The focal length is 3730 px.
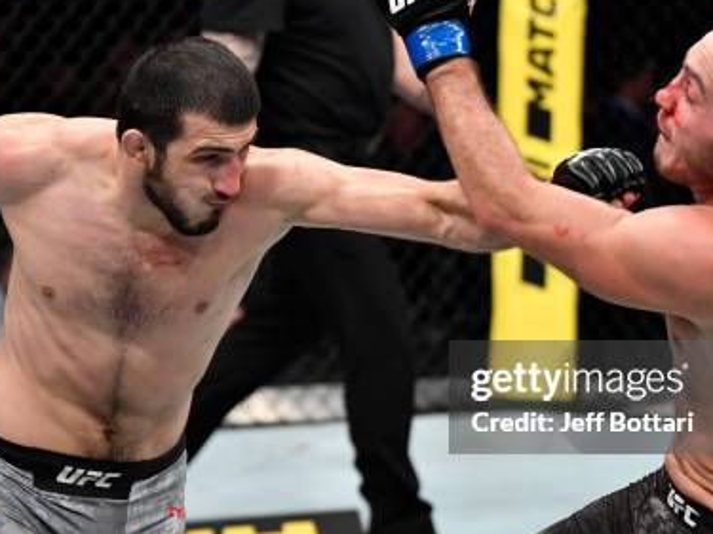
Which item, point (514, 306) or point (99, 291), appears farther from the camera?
point (514, 306)

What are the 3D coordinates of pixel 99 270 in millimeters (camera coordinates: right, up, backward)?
(-381, -6, -5542)

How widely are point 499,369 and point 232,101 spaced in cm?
533

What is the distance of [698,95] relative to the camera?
15.8ft

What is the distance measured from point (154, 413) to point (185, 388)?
70 millimetres

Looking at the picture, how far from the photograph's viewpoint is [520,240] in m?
4.98

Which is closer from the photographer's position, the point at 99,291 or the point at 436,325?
the point at 99,291

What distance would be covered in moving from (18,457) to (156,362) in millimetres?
253

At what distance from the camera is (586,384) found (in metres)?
10.3

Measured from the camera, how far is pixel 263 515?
8655 millimetres

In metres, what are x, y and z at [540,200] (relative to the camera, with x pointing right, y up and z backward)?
(0.24, 0.09, -4.94)

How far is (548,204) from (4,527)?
1010mm

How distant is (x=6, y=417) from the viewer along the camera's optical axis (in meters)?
5.65

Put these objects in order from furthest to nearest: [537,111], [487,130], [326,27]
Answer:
[537,111] > [326,27] > [487,130]

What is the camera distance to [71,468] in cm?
560

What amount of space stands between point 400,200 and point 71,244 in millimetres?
505

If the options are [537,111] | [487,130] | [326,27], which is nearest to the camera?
[487,130]

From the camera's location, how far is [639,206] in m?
10.9

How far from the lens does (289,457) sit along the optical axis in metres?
9.70

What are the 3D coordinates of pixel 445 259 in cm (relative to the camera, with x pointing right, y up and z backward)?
(27, 2, -1146)

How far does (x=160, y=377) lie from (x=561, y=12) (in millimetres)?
4263

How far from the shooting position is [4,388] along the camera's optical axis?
224 inches

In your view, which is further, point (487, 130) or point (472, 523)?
point (472, 523)
